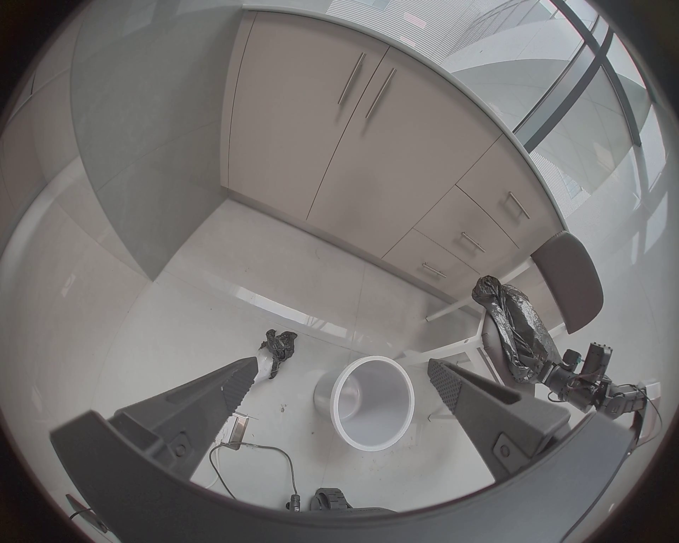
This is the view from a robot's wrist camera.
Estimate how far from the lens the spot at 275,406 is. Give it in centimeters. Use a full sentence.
Looking through the camera, the spot at 275,406 is about 47 centimeters away.
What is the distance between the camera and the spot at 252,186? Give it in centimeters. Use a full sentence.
The depth of the spot at 252,186 is 65 centimeters.
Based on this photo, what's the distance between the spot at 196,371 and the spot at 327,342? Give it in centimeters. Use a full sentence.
The spot at 327,342 lies at a distance from the spot at 196,371 of about 45 centimeters.
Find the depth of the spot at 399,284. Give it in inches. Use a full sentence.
In this image, the depth of the spot at 399,284 is roughly 38 inches.
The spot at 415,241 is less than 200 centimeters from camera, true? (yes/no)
yes
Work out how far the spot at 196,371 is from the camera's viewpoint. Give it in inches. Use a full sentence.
From where the picture was taken, the spot at 196,371 is about 17 inches away.
